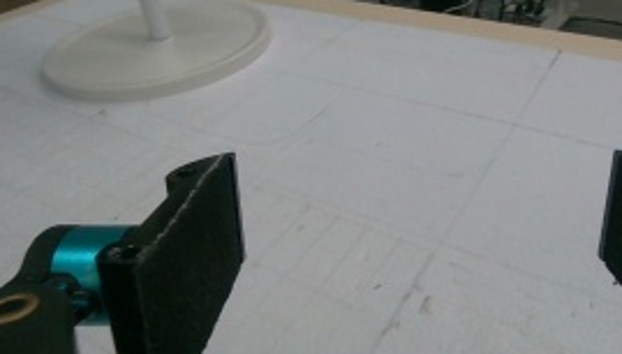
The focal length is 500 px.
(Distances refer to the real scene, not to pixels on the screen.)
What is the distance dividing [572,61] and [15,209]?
16.40 inches

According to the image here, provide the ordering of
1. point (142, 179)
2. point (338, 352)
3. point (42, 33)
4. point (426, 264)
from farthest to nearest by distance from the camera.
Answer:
1. point (42, 33)
2. point (142, 179)
3. point (426, 264)
4. point (338, 352)

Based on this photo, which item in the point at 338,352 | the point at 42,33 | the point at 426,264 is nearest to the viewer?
the point at 338,352

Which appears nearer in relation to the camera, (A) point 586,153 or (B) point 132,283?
(B) point 132,283

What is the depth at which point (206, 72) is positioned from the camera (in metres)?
0.429

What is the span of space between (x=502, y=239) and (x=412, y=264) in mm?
50

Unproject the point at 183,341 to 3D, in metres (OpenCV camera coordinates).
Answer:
(-0.019, 0.025, 0.080)

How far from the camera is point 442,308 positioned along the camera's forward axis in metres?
0.226

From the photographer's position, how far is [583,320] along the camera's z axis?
0.688 feet

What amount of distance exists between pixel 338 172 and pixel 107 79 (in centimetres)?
23.6

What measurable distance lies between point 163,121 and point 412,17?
269 millimetres

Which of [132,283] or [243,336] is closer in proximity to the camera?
[132,283]

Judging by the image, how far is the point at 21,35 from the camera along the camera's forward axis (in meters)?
0.579

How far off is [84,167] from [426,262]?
0.786 feet

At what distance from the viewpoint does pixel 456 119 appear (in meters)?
0.346

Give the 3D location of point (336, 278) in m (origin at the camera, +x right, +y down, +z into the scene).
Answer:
(0.013, 0.050, 0.249)

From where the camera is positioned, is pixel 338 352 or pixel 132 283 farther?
pixel 338 352

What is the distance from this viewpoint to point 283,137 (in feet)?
1.161

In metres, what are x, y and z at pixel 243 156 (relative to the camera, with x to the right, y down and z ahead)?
(-0.043, -0.014, 0.343)

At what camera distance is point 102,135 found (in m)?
0.386

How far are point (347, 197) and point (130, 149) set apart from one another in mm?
167

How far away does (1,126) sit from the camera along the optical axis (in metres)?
0.418

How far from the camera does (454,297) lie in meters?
0.229
